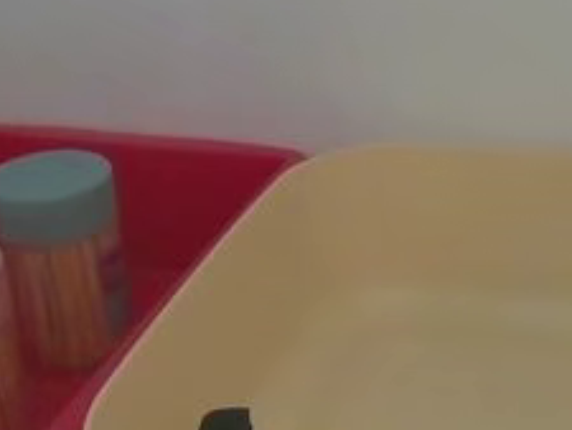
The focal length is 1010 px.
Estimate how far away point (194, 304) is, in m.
0.338
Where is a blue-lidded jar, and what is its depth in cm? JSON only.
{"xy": [52, 199], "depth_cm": 38.5}
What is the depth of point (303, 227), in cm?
43.1
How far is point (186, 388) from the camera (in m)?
0.332
